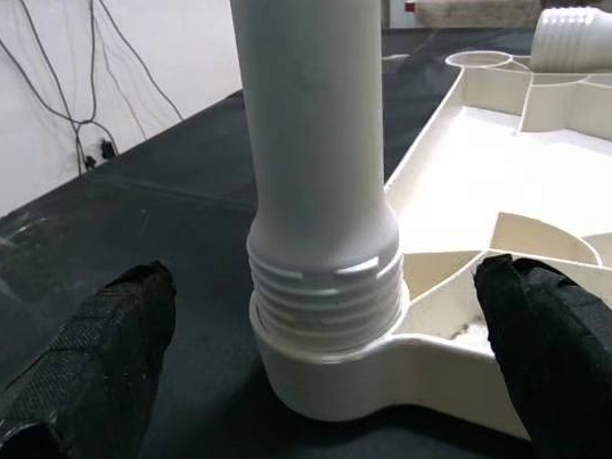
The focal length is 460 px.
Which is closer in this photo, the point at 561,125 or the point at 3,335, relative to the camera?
the point at 3,335

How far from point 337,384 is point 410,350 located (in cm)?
2.5

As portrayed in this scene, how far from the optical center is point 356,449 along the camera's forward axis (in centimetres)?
15.5

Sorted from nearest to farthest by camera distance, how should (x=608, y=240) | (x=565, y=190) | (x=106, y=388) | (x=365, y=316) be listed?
(x=106, y=388) → (x=365, y=316) → (x=608, y=240) → (x=565, y=190)

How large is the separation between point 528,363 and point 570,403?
1.1 cm

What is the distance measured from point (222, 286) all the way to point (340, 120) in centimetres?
15.0

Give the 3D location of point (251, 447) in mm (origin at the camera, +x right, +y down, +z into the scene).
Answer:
(-19, 76, 159)

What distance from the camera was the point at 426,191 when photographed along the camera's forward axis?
0.29 m

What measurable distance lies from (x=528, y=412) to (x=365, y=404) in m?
0.07

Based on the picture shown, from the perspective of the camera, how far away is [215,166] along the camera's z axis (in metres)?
0.37

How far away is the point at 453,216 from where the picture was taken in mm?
262

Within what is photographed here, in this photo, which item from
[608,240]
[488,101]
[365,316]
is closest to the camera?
[365,316]

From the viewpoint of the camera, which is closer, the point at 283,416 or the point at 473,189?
the point at 283,416

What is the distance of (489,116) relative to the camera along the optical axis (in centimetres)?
37.7

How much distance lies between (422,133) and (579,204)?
0.307 ft

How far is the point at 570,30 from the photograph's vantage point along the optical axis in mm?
346

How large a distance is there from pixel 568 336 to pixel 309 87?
6.8 cm

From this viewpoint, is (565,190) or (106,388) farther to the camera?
(565,190)

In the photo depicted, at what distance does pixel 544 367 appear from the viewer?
78 mm

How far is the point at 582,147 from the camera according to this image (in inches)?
12.46

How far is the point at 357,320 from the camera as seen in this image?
0.13 metres

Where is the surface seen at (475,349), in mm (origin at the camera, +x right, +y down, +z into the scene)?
(48, 34, 134)

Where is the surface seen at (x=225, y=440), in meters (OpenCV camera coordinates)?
(-0.029, 0.075, 0.162)
